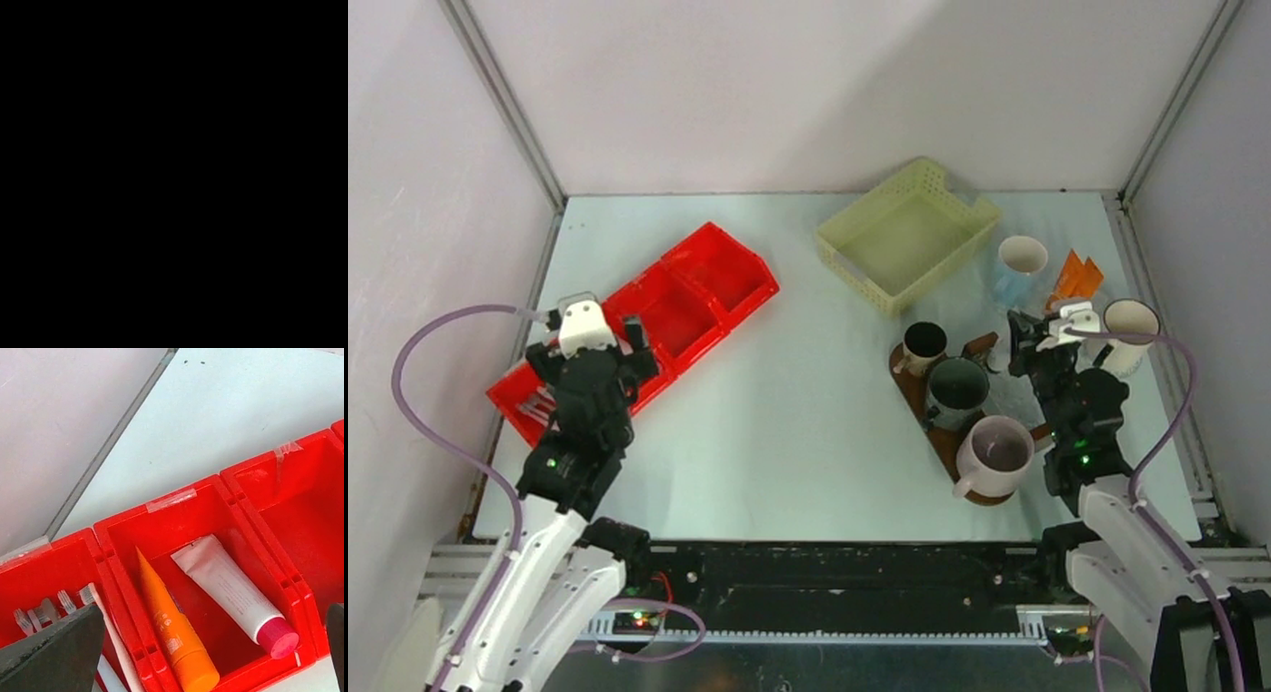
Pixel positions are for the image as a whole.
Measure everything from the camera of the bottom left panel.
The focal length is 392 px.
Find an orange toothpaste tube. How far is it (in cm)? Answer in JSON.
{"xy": [174, 634], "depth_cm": 29.8}
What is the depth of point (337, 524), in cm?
40.9
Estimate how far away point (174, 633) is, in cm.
29.8
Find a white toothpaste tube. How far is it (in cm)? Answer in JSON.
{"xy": [230, 591], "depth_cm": 33.0}
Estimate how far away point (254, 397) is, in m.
0.514
